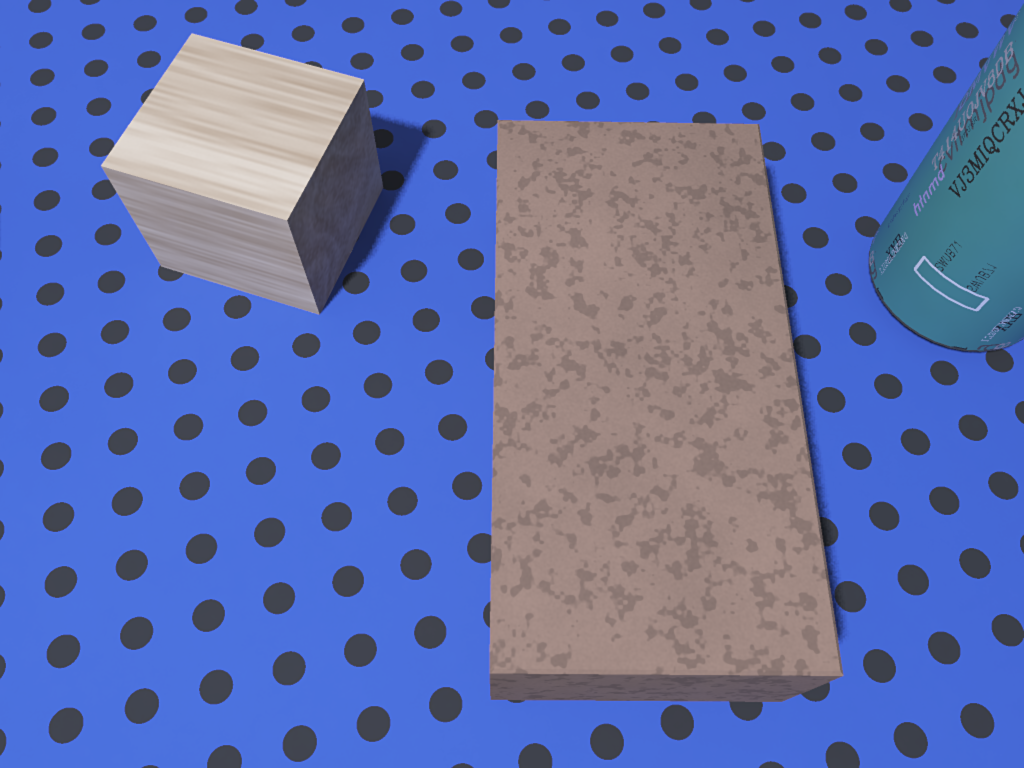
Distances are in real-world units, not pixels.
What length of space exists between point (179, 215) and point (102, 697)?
123 mm

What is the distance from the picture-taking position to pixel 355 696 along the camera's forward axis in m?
0.217

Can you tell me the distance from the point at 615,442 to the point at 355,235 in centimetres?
11.8

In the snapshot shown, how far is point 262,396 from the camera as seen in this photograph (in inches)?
9.91

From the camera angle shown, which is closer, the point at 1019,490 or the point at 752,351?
the point at 752,351

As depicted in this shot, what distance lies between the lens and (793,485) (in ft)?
0.641

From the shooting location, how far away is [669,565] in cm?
18.7

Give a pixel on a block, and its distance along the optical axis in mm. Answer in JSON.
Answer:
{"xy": [250, 171], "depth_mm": 229}

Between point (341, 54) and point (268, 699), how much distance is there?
0.212m

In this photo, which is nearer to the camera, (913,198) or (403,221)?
(913,198)

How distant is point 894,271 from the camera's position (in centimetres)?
25.4

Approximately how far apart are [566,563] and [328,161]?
0.124m

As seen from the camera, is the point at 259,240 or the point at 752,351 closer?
the point at 752,351

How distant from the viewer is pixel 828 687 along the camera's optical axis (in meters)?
0.220

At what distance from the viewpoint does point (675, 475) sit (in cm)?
19.6

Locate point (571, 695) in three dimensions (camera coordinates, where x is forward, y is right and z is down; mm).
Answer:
(208, 14, 72)

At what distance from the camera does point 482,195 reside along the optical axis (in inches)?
11.18

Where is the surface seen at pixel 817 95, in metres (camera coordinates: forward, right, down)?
(0.305, 0.104, -0.098)
